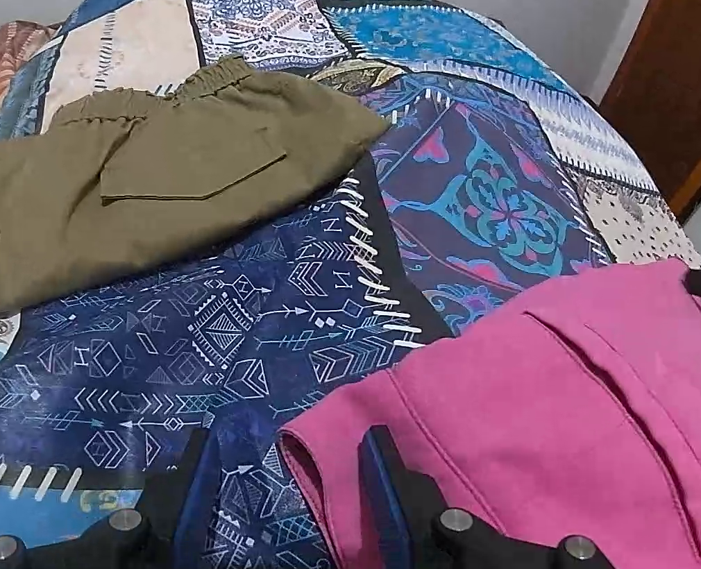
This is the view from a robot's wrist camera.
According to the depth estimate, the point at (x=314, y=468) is 0.11 m from the camera.
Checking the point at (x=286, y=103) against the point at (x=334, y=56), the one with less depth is the point at (x=286, y=103).
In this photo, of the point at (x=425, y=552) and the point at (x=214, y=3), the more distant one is the point at (x=214, y=3).
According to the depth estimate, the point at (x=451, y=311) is 0.18 m from the camera.
